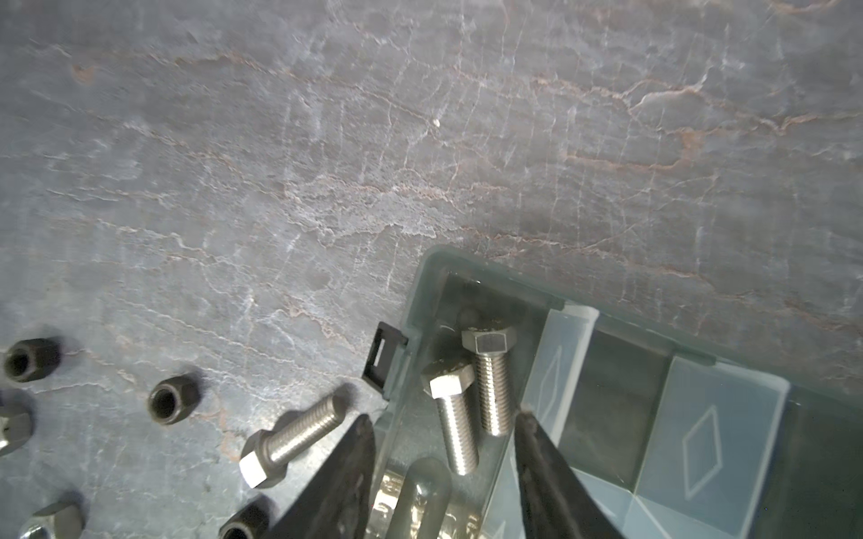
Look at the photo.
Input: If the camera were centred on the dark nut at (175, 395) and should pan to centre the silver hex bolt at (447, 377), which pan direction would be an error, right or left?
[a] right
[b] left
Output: [b] left
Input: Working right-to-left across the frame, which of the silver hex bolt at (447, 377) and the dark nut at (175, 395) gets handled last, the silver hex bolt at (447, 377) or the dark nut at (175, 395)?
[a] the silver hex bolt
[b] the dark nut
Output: [b] the dark nut
